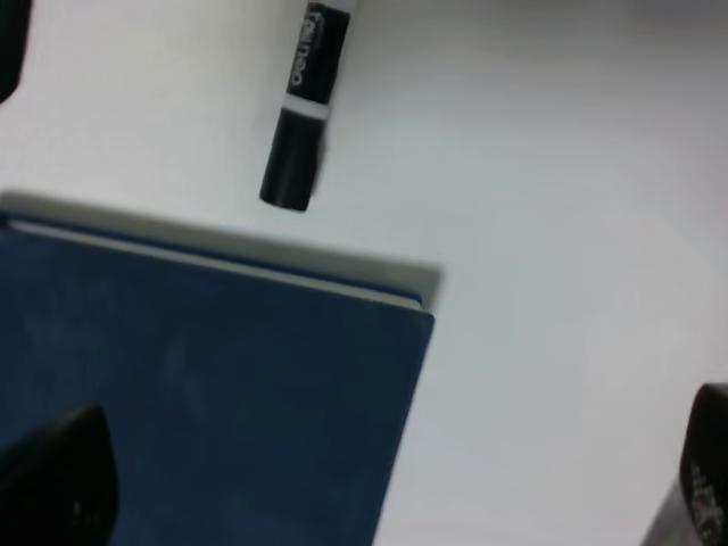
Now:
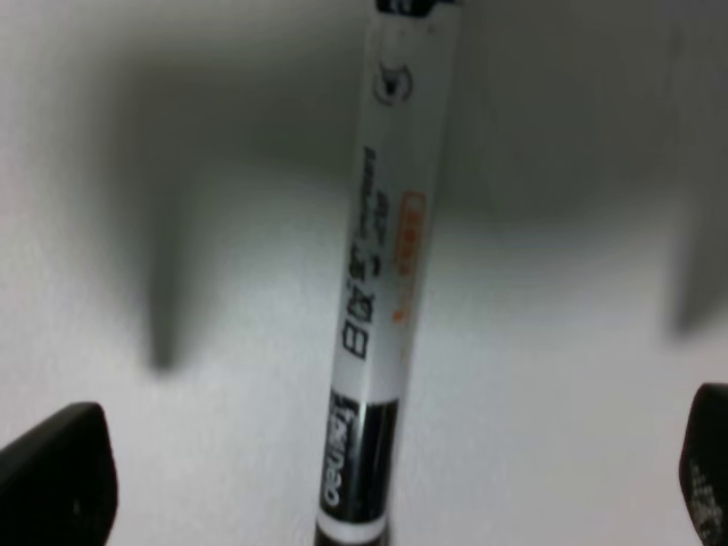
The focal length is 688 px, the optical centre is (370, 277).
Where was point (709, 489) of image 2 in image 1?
on the gripper
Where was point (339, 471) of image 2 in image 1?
[305, 58]
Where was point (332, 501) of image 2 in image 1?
[297, 82]
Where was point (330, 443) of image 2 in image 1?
[301, 40]
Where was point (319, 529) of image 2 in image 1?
[283, 109]
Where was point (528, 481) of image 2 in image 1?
[421, 128]
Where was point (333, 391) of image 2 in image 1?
[309, 3]
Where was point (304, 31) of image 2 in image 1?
out of view
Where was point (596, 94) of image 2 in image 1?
out of view
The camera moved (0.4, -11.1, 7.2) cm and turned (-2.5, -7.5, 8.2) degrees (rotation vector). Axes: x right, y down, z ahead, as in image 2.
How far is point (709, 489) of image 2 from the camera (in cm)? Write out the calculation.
In image 1: it moves with the camera, so can't triangulate
Depth ≈ 10.3 cm
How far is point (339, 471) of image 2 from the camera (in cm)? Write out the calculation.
In image 1: (305, 58)
Lens distortion: small
With the camera's turn undone = (305, 58) rotated by (2.5, 7.5, -8.2) degrees = (362, 31)
Parallax in y = 31 − 471 = -440 px
Pixels from centre = 31 − 277 = -246 px
Depth = (focal length × move down − pixels from centre × move ahead) ÷ parallax = (688 × (-11.1) − (-246) × 7.2) ÷ (-440) = (-7636.8 − (-1771.2)) ÷ (-440) = -5865.6 ÷ (-440) = 13.3 cm
